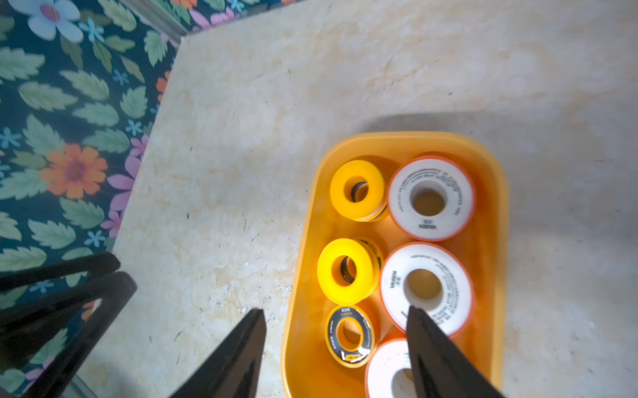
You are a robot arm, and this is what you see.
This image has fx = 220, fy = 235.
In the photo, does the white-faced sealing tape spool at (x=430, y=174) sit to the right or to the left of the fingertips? right
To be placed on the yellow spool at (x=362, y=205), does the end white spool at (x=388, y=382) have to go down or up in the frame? up
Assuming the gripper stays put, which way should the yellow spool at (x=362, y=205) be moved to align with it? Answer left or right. left
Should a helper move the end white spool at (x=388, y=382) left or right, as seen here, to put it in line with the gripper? left
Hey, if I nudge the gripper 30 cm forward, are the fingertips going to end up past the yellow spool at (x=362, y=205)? yes
